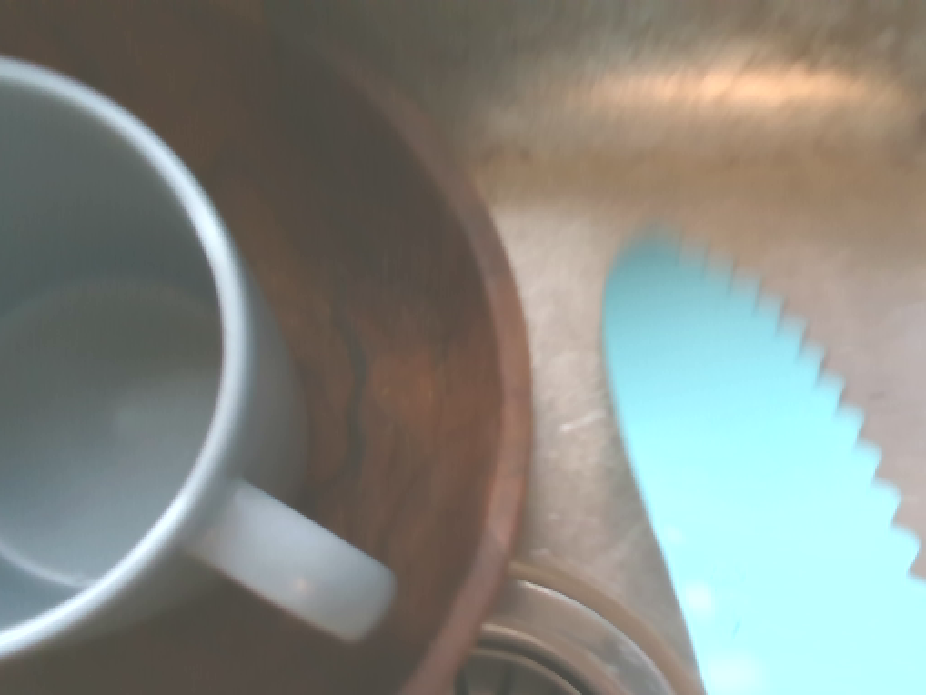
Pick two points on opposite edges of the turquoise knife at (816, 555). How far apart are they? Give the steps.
True size ~ 5.5 cm
Opposite edges: (677, 591), (906, 533)
Size in pixels = sqrt((906 - 677)**2 + (591 - 533)**2) = 236 px
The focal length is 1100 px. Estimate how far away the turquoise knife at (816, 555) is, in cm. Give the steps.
Depth = focal length * true size / size in pixels = 1100 * 5.5 / 236 = 25.6 cm
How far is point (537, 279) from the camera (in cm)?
26.3
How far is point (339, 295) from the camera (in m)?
0.24
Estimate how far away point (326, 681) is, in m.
0.23
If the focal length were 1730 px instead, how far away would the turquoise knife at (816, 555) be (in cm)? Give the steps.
Depth = focal length * true size / size in pixels = 1730 * 5.5 / 236 = 40.3 cm
